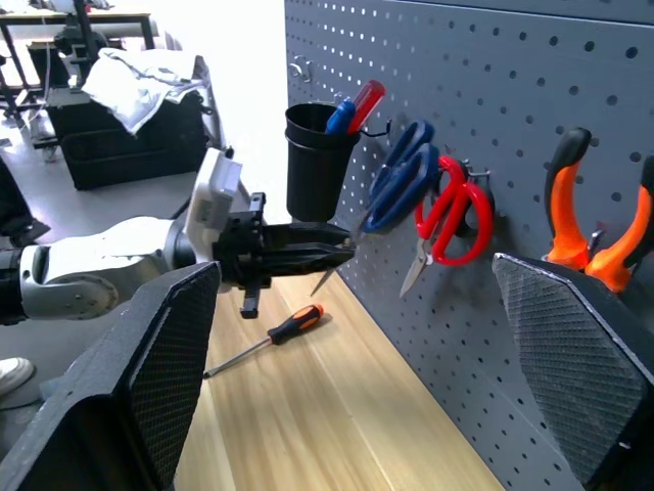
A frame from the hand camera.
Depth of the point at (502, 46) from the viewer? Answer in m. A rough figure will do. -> 0.28m
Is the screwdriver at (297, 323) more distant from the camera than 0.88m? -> nope
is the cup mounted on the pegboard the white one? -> No, the cup is black.
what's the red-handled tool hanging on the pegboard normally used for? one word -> Cutting
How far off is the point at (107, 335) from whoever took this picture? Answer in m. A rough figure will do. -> 0.07m
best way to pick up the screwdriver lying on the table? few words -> Grip it by the handle
